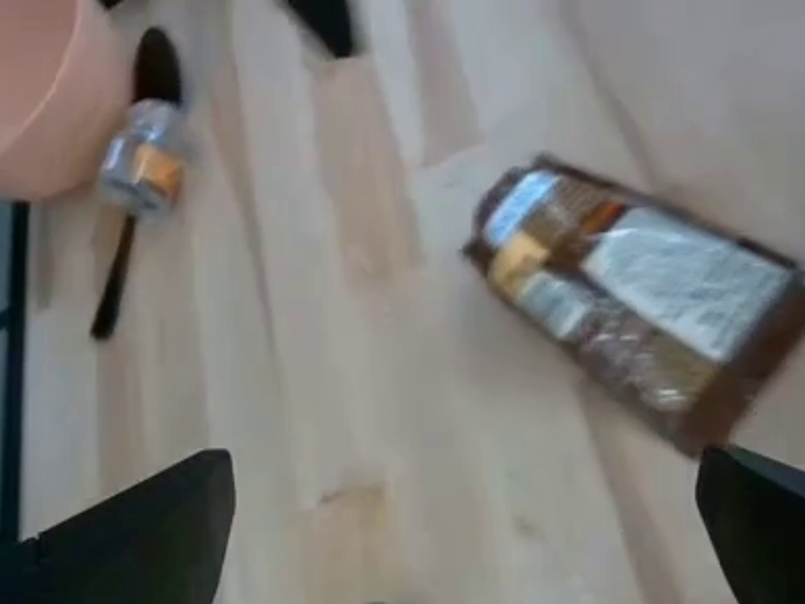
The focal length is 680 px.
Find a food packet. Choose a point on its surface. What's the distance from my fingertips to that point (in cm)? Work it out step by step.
Where the fingertips would meet: pixel (483, 484), depth: about 10.9 cm
Food packet: pixel (677, 308), depth: about 24.9 cm
Forward = object depth - fingertip depth = 24.9 - 10.9 = 14.0 cm
Right of the fingertips: about 8.6 cm
Down from the fingertips: about -4.1 cm
Total distance = sqrt(forward^2 + right^2 + down^2) = sqrt(14.0^2 + 8.6^2 + (-4.1)^2) = 16.9 cm
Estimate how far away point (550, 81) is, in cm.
31.0
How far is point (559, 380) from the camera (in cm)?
26.6
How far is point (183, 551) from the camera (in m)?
0.088
